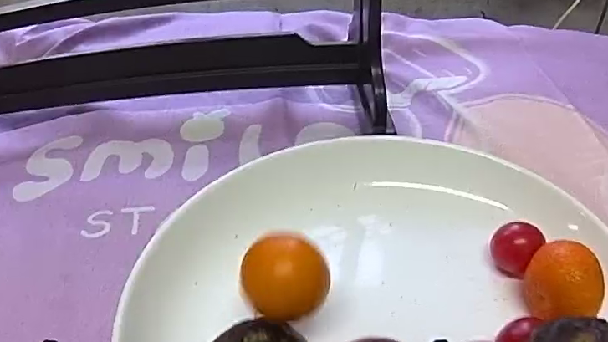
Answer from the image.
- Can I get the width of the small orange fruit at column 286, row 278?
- That'd be about 35 mm.
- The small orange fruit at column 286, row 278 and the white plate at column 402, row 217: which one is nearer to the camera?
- That's the small orange fruit.
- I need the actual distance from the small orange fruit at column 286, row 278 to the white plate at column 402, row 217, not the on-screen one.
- Looks like 103 mm.
